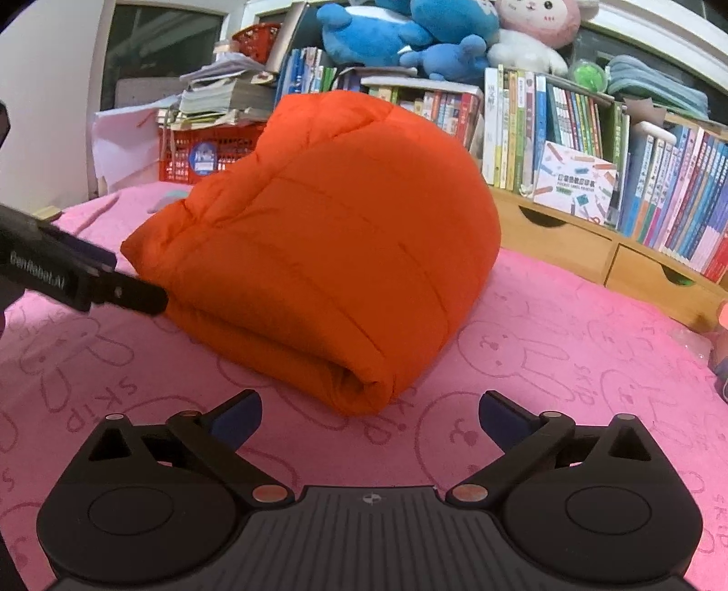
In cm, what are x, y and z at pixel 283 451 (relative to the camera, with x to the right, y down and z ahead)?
(-4.3, 6.7, 15.3)

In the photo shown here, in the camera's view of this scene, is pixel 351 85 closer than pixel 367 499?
No

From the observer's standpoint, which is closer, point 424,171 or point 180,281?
point 180,281

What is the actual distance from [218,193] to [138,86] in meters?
0.730

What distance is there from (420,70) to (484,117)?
0.441 feet

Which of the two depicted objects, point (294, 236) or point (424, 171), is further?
point (424, 171)

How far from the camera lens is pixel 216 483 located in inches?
2.19

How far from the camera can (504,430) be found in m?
0.105

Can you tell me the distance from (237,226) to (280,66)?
49.8 cm

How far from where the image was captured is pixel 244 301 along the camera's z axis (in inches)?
6.05

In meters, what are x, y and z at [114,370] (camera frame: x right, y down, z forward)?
(-0.162, 0.036, 0.169)

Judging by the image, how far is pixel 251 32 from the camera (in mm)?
473

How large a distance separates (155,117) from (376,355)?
2.807ft

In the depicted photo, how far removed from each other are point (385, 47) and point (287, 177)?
43.5cm

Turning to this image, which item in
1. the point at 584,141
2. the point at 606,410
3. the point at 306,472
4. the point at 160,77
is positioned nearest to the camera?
the point at 306,472

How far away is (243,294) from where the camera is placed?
15.3cm

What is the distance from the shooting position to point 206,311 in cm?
17.3

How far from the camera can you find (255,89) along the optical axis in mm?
506

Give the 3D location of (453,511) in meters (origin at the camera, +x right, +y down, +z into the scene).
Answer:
(0.014, 0.035, 0.051)

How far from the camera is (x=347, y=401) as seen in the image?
15.7 centimetres

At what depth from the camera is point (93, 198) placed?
54.9cm

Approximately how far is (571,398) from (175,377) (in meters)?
0.266

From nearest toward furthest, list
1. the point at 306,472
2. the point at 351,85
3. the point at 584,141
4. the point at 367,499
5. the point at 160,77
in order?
the point at 367,499
the point at 306,472
the point at 584,141
the point at 351,85
the point at 160,77
